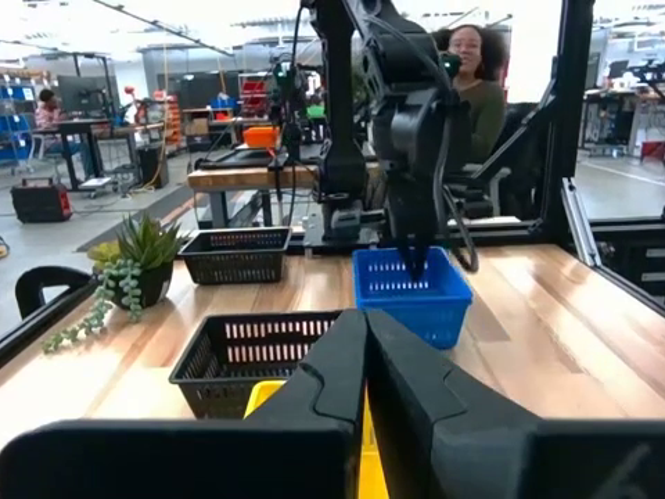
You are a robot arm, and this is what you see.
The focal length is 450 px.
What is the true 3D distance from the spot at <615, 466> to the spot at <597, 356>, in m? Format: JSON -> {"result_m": 0.472}
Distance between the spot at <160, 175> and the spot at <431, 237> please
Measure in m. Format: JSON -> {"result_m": 4.677}
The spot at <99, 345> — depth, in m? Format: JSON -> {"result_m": 0.505}
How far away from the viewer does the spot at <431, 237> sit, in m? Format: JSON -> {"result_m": 0.516}
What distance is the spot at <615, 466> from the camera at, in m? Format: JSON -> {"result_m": 0.036}
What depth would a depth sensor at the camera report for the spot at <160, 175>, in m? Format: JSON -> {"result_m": 4.707}
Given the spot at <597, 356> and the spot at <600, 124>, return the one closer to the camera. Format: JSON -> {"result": "spot at <597, 356>"}
